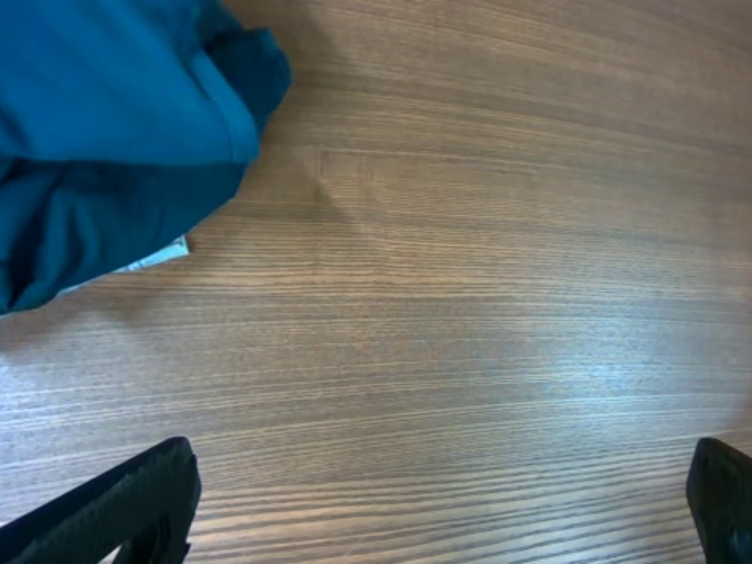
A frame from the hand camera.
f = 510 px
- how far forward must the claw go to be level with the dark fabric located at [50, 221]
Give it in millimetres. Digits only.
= 138
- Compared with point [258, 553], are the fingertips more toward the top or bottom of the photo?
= top
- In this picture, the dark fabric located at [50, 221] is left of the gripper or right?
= left
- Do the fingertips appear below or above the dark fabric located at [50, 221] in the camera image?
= below
